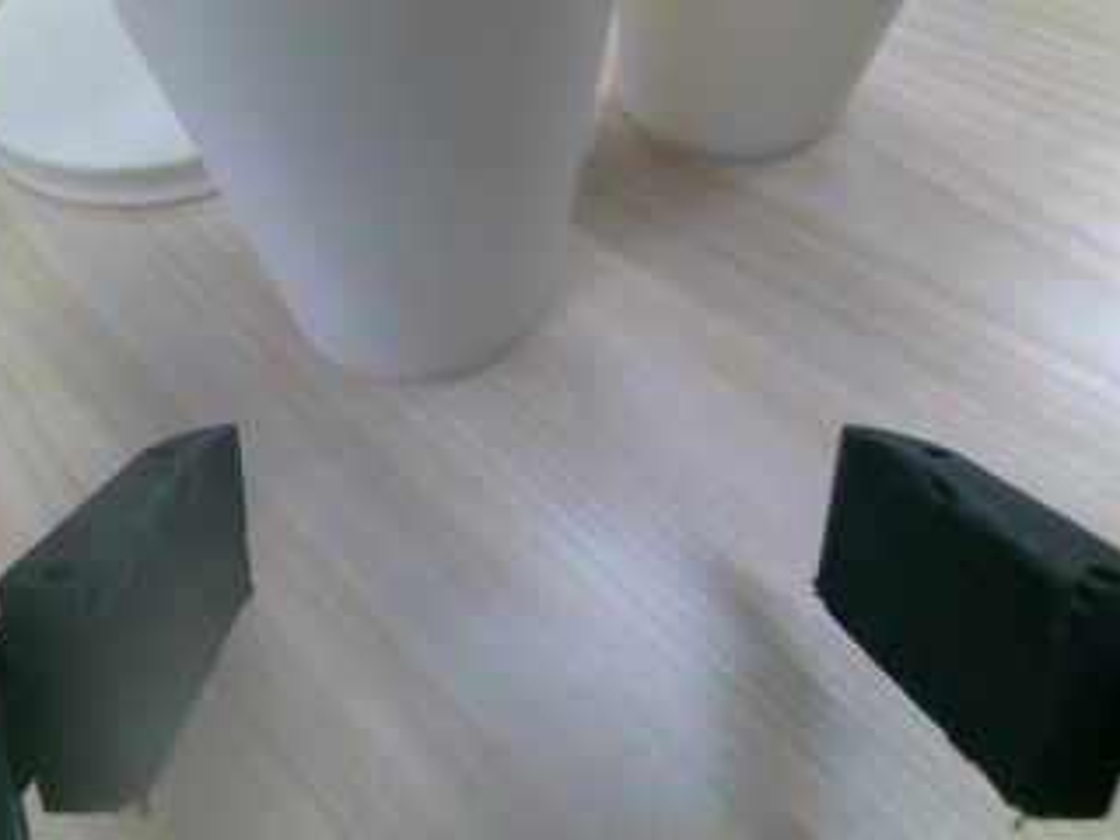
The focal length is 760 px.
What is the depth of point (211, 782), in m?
0.109
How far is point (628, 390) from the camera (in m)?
0.141
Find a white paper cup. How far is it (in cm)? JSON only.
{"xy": [740, 71], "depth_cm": 15.2}
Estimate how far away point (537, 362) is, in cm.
14.5
